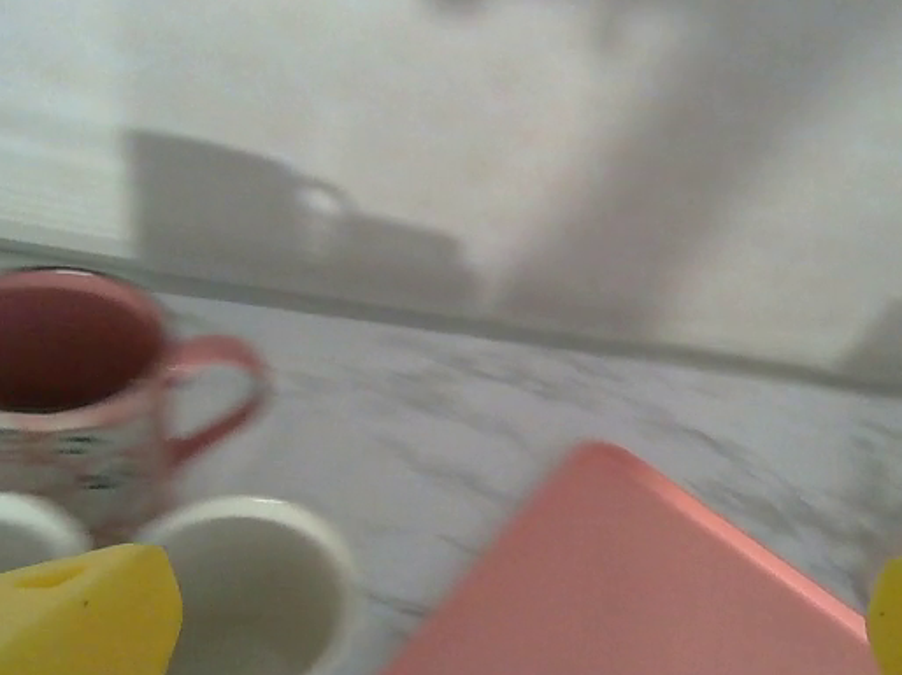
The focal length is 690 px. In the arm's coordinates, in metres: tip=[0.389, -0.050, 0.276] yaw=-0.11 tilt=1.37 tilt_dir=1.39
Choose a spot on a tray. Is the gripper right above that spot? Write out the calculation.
Tray: pixel (644, 642)
Spot straight below the gripper: below the picture
Error right in the picture ≈ 0.161 m
Error up in the picture ≈ 0.145 m
Picture right, in the arm's axes = (cos(yaw), sin(yaw)) = (cos(-0.11), sin(-0.11)) = (0.994, -0.110)
Picture up, in the arm's axes = (-sin(yaw), cos(yaw)) = (0.110, 0.994)
Move = error right × picture right + error up × picture up = 0.161 × (0.994, -0.110) + 0.145 × (0.110, 0.994) = (0.176, 0.126) m
Goal = tip + move = (0.389, -0.050) + (0.176, 0.126) = (0.565, 0.076) m
Distance to move = √(0.176² + 0.126²) = 0.216 m
Lined up (within 0.02 m)? 0.216 ≥ 0.02, so no
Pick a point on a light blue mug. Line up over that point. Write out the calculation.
Light blue mug: pixel (248, 614)
Spot straight below the gripper: below the picture
Error right in the picture ≈ -0.055 m
Error up in the picture ≈ 0.103 m
Picture right, in the arm's axes = (cos(yaw), sin(yaw)) = (cos(-0.11), sin(-0.11)) = (0.994, -0.110)
Picture up, in the arm's axes = (-sin(yaw), cos(yaw)) = (0.110, 0.994)
Move = error right × picture right + error up × picture up = -0.055 × (0.994, -0.110) + 0.103 × (0.110, 0.994) = (-0.043, 0.108) m
Goal = tip + move = (0.389, -0.050) + (-0.043, 0.108) = (0.346, 0.058) m
Distance to move = √((-0.043)² + 0.108²) = 0.116 m
Lined up before moving (within 0.02 m)? 0.116 ≥ 0.02, so no
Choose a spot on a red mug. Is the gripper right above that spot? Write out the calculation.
Red mug: pixel (64, 362)
Spot straight below the gripper: below the picture
Error right in the picture ≈ -0.159 m
Error up in the picture ≈ 0.173 m
Picture right, in the arm's axes = (cos(yaw), sin(yaw)) = (cos(-0.11), sin(-0.11)) = (0.994, -0.110)
Picture up, in the arm's axes = (-sin(yaw), cos(yaw)) = (0.110, 0.994)
Move = error right × picture right + error up × picture up = -0.159 × (0.994, -0.110) + 0.173 × (0.110, 0.994) = (-0.139, 0.189) m
Goal = tip + move = (0.389, -0.050) + (-0.139, 0.189) = (0.250, 0.139) m
Distance to move = √((-0.139)² + 0.189²) = 0.235 m
Lined up (within 0.02 m)? 0.235 ≥ 0.02, so no
